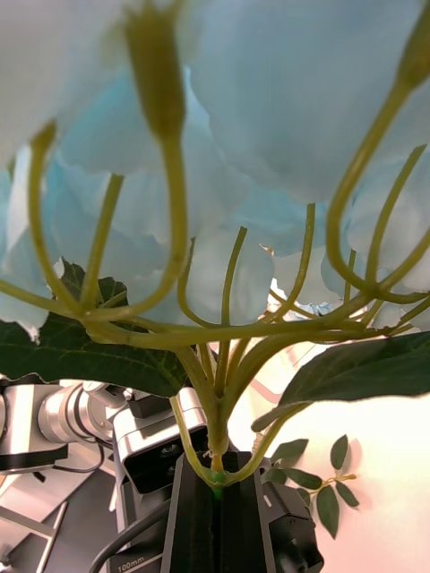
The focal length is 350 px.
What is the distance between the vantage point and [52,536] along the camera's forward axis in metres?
3.14

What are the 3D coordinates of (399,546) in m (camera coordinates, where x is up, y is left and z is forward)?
(-0.266, -0.194, 0.357)

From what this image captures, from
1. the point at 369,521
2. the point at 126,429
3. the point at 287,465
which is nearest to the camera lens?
the point at 126,429

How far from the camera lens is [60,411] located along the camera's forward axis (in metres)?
0.40

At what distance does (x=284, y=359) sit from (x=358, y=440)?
243 mm

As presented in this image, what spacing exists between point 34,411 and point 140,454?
35.1 centimetres

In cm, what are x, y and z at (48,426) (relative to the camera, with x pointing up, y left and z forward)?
(-16.5, 19.2, 41.5)

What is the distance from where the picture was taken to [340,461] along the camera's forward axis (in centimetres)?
45.8

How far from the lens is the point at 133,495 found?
7.89 inches

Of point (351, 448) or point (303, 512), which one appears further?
point (351, 448)

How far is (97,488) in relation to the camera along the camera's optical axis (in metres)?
3.02

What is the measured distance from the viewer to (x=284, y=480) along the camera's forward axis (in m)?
0.51

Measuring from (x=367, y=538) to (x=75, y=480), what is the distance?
3.61m

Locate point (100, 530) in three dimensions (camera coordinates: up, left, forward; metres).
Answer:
(-1.759, 0.793, 2.519)

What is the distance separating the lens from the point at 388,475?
16.11 inches

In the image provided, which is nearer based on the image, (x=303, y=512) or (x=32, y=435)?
(x=303, y=512)

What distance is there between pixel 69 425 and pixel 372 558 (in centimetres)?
35.6

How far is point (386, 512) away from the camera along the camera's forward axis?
38.6 centimetres

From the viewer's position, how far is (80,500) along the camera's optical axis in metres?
3.17

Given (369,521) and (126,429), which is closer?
(126,429)

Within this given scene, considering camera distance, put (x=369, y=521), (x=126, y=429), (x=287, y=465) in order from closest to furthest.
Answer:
(x=126, y=429), (x=369, y=521), (x=287, y=465)

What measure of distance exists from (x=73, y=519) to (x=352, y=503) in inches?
134.98

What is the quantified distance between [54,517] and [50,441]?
3.78 metres
